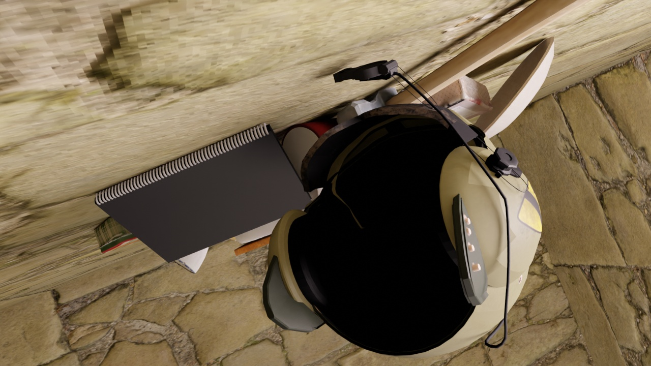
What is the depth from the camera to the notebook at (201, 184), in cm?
55.1
